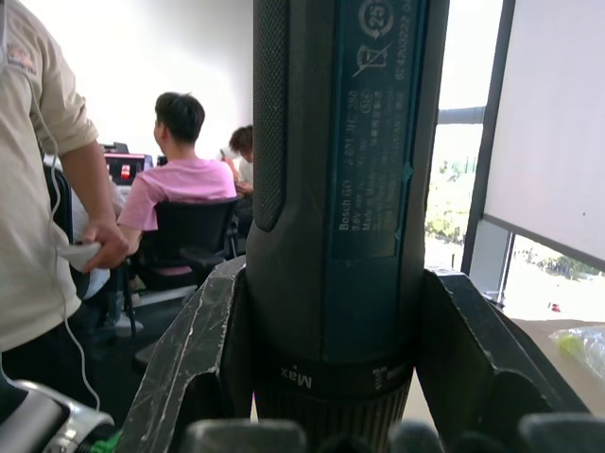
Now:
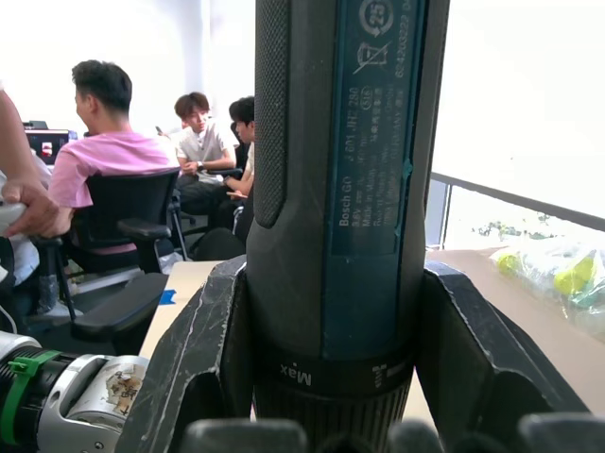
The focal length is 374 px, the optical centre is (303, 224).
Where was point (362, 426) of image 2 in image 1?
on the gripper
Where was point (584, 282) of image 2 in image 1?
out of view
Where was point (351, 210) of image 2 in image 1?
moved
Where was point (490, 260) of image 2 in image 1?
[550, 340]
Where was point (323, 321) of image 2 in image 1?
on the gripper
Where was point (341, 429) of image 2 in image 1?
on the gripper
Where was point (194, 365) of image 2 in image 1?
on the gripper
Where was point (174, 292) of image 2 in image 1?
hidden
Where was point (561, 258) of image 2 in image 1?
out of view
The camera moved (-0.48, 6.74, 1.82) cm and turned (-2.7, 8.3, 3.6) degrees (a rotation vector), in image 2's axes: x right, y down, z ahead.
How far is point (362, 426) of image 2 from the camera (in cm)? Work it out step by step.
In image 1: it moves with the camera, so can't triangulate
Estimated depth ≈ 7.5 cm
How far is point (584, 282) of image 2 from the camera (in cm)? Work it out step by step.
In image 1: out of view, so can't triangulate
Estimated depth ≈ 45.2 cm
